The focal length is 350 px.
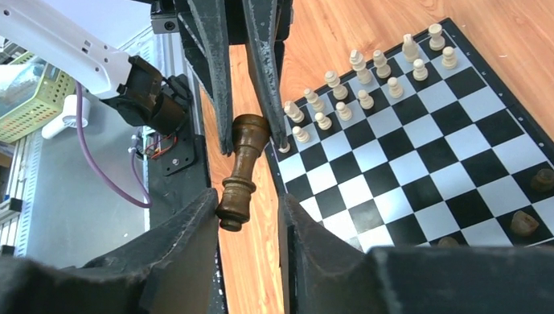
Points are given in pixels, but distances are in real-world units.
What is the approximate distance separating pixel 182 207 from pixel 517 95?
457mm

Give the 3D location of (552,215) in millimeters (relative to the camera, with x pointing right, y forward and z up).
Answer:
(242, 312, -51)

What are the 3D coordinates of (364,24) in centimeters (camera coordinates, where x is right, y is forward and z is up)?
(12.6, 50.5, 19.2)

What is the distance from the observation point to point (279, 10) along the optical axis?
0.18 metres

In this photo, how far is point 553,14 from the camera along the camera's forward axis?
0.39 m

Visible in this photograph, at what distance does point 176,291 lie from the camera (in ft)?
0.24

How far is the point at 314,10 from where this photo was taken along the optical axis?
0.56 m

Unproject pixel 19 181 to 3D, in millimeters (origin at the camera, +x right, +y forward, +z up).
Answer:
(-628, 807, -60)

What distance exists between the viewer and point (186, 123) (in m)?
0.59

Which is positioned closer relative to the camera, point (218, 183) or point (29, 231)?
point (218, 183)

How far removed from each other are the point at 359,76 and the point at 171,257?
0.41 meters

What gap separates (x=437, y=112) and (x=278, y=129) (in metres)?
0.31

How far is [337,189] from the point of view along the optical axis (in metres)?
0.41

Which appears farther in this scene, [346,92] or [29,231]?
[29,231]

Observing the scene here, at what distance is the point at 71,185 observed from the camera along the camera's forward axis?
695mm

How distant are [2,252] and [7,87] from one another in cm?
39.7

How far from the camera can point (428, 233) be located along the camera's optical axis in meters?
0.35

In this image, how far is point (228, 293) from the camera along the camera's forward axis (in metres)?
0.45

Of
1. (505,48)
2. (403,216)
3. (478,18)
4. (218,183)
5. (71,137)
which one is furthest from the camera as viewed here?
(71,137)

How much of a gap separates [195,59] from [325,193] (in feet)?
0.90

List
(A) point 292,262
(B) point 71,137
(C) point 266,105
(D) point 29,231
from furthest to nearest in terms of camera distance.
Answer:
1. (B) point 71,137
2. (D) point 29,231
3. (C) point 266,105
4. (A) point 292,262

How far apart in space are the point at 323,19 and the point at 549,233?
403 mm
